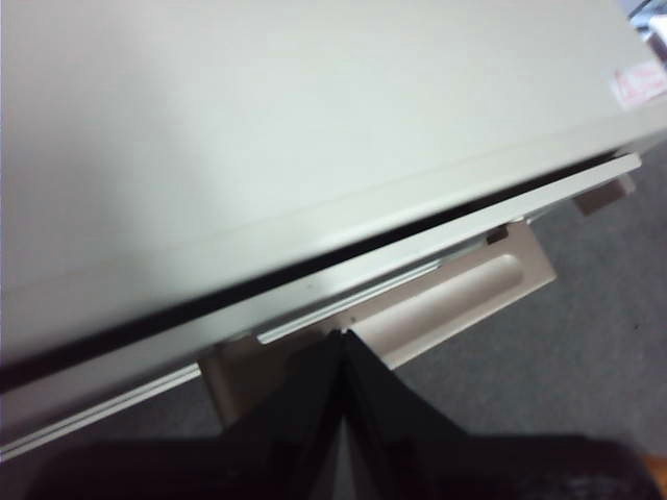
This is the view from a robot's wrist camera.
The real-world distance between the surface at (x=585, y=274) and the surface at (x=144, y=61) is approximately 447 mm.
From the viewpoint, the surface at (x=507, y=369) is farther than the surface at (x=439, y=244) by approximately 252 mm.
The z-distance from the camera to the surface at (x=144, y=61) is 125 mm.
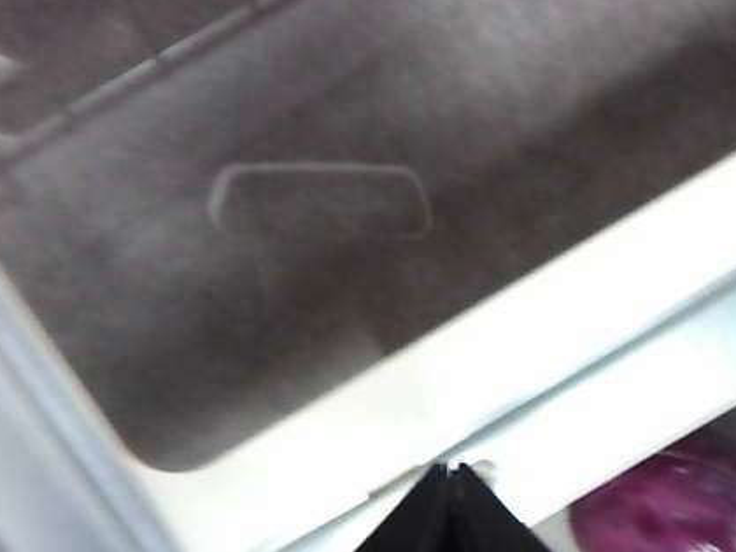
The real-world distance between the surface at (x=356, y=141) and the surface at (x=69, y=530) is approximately 100 mm.
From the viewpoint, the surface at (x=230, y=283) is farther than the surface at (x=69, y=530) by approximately 46 mm.
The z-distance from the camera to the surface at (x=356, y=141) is 186 mm.
